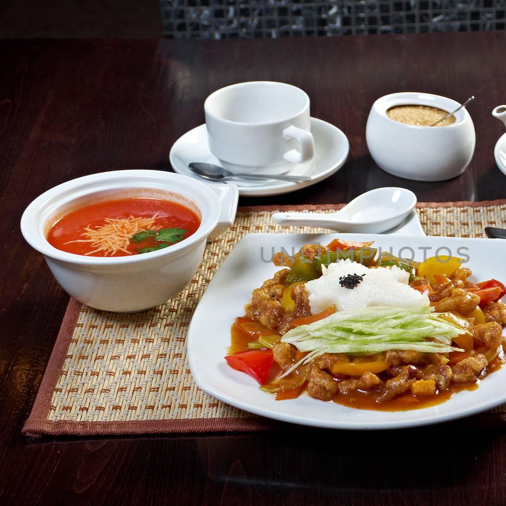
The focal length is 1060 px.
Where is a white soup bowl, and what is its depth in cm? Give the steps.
Pixel: (135, 268)
Edge pixels: (38, 251), (232, 219)
Size in the image = sqrt((232 - 38)**2 + (251 - 219)**2) = 197 px
Actual size ~ 14.5 cm
Distance = focal length * actual size / size in the image = 1060 * 14.5 / 197 = 78.0 cm
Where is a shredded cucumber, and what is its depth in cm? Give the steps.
Pixel: (375, 332)
Edge pixels: (280, 339), (465, 331)
Size in the image = sqrt((465 - 280)**2 + (339 - 331)**2) = 185 px
Actual size ~ 12.8 cm
Distance = focal length * actual size / size in the image = 1060 * 12.8 / 185 = 73.3 cm
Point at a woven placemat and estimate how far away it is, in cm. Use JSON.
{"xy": [170, 397], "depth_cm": 73.4}
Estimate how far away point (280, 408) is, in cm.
68.5
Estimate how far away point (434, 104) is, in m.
1.005
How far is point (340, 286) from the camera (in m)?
0.757
